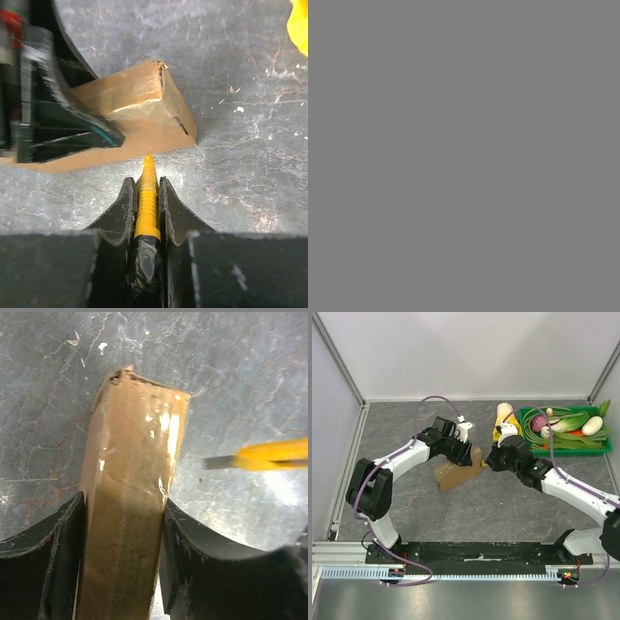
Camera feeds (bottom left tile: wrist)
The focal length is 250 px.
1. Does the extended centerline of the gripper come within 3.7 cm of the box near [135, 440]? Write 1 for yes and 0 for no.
0
